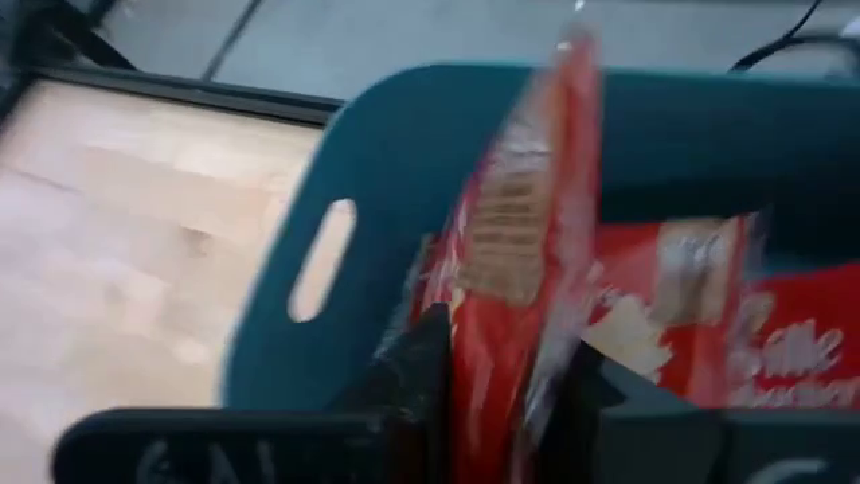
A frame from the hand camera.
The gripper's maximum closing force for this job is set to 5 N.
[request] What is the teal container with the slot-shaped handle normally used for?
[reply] Holding or carrying items
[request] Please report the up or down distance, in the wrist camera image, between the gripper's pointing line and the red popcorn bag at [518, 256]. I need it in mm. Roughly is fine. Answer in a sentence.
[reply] That's 28 millimeters up, gripper frame.
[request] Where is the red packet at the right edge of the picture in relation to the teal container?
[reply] Inside the teal container
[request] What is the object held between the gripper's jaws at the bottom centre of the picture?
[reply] A red plastic packet
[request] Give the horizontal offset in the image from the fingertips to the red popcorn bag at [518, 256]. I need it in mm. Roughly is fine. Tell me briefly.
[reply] From here, 4 millimeters right.
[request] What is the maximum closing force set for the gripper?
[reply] The maximum closing force is set to 5 N.
